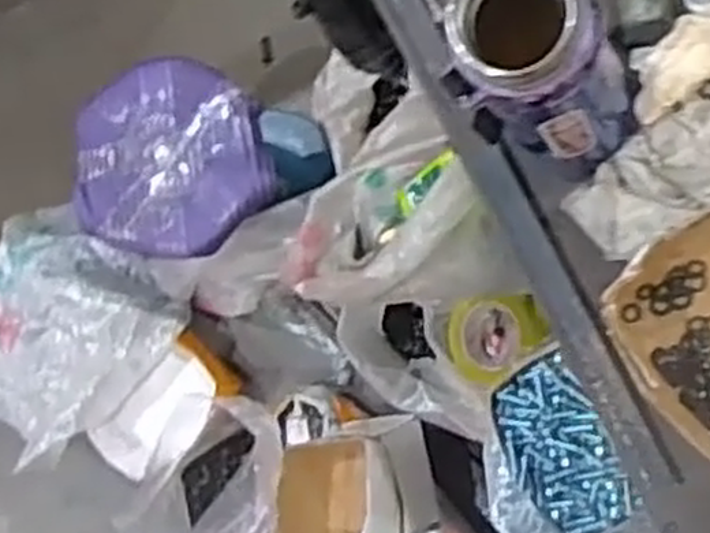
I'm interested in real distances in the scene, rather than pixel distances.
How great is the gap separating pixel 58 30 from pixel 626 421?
1.235 metres

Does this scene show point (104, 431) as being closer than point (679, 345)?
No

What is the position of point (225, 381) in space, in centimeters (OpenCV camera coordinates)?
(-16.5, 15.7, 144.9)

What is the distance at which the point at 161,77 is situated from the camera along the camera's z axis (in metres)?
1.225

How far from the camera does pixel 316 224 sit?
1017 millimetres

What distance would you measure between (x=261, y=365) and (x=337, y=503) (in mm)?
240

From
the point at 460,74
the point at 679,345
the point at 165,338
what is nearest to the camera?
the point at 460,74

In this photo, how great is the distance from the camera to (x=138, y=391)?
1.508 m

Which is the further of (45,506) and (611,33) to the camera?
(45,506)

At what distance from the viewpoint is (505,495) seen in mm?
1024

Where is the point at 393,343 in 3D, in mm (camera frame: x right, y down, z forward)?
(55, 98, 1311)

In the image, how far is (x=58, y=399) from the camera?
4.817 ft

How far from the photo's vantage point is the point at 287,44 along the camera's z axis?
4.885 ft

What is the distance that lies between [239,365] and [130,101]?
0.396 metres

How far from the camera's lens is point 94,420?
146.6 centimetres

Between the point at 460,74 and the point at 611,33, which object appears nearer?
the point at 460,74

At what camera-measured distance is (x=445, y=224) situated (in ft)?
2.884

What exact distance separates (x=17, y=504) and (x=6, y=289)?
12.16 inches

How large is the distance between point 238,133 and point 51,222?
0.453 m

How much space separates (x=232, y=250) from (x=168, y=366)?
0.232 m

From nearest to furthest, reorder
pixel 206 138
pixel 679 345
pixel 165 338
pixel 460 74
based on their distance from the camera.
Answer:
pixel 460 74
pixel 679 345
pixel 206 138
pixel 165 338

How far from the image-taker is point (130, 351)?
1.417m

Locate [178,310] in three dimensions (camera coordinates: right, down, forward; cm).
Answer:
(-22.1, 5.9, 141.4)
